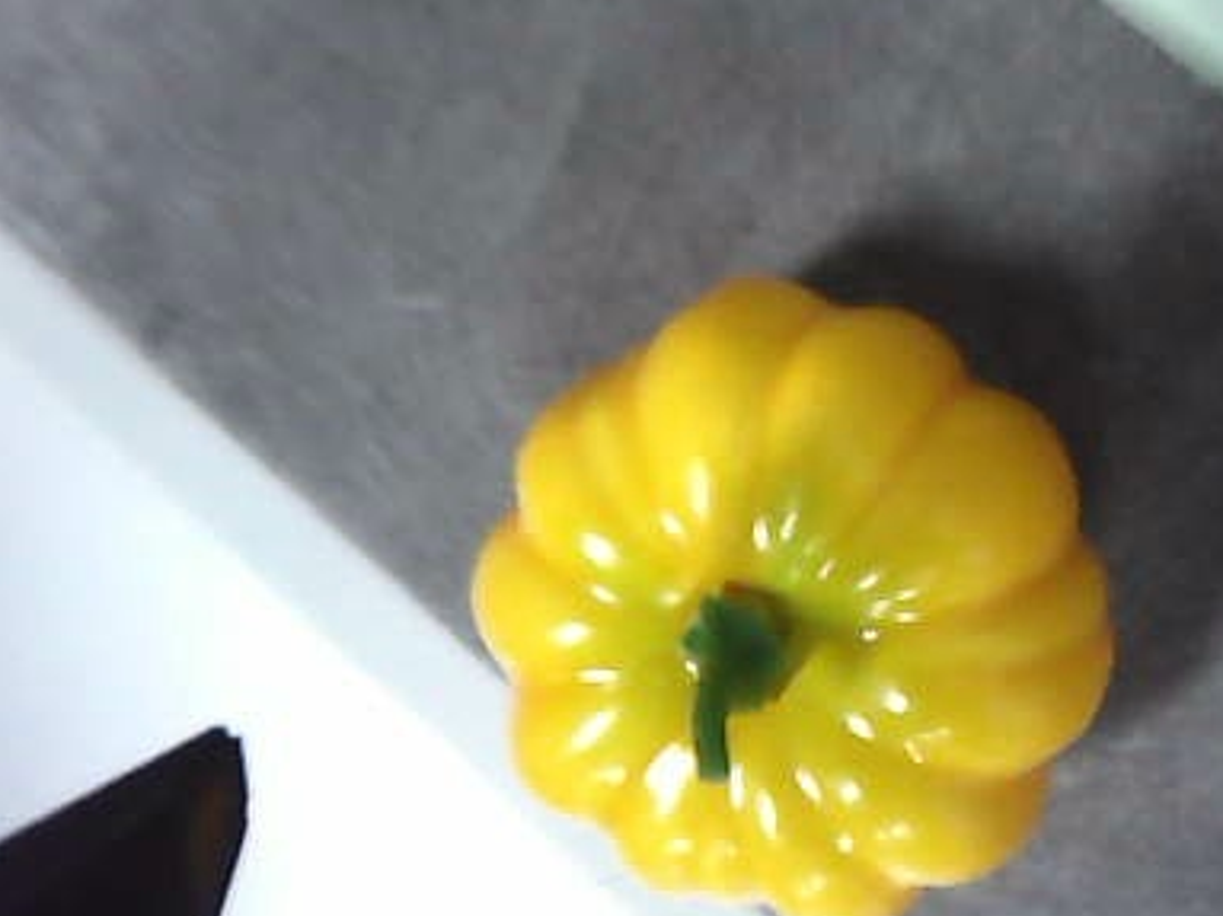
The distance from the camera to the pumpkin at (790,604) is 0.170m.
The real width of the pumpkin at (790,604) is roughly 0.077m.
